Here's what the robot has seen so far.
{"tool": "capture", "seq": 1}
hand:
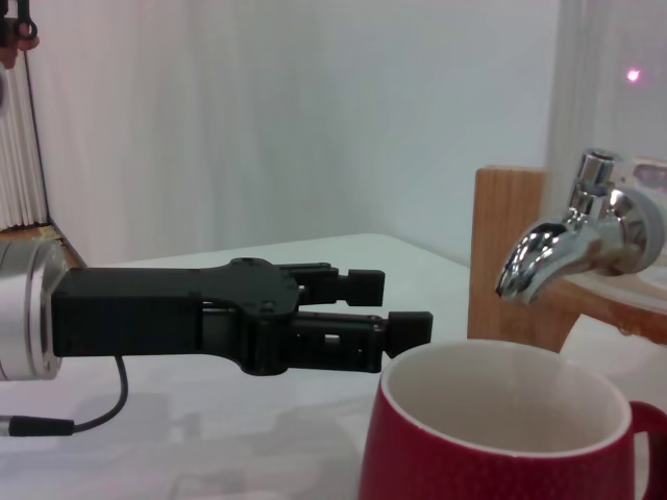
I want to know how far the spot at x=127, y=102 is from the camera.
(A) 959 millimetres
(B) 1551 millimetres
(B) 1551 millimetres
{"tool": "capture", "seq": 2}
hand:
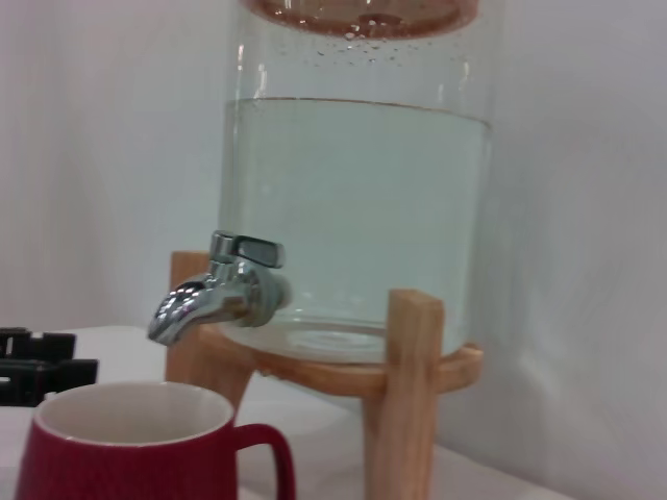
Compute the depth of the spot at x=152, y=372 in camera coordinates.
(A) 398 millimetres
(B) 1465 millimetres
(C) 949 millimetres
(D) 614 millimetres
(D) 614 millimetres
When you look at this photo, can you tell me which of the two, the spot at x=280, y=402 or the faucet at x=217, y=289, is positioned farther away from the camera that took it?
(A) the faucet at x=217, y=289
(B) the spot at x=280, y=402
(B) the spot at x=280, y=402
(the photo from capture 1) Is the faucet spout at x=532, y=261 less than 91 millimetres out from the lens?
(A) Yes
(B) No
(B) No
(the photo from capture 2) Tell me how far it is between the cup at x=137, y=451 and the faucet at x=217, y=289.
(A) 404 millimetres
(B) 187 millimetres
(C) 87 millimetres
(C) 87 millimetres
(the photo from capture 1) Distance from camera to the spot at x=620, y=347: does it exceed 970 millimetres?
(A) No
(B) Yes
(A) No
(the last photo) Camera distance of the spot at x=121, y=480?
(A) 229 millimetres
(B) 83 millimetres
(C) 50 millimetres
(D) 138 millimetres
(A) 229 millimetres
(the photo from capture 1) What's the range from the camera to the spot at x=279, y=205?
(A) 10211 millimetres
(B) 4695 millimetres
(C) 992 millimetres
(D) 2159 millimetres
(C) 992 millimetres
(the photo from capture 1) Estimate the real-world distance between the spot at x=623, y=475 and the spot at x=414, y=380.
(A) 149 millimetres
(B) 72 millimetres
(B) 72 millimetres
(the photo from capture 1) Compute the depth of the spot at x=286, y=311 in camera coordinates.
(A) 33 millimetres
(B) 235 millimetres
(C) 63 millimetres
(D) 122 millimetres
(B) 235 millimetres
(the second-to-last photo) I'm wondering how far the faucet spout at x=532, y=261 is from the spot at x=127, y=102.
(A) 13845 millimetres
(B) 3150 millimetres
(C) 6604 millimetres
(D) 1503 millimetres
(D) 1503 millimetres
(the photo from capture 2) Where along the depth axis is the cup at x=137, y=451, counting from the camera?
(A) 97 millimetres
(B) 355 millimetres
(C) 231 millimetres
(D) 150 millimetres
(C) 231 millimetres
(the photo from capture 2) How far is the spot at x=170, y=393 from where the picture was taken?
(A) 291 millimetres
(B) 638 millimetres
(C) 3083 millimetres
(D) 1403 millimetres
(A) 291 millimetres
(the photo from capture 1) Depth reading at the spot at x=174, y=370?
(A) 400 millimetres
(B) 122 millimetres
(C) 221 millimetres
(A) 400 millimetres
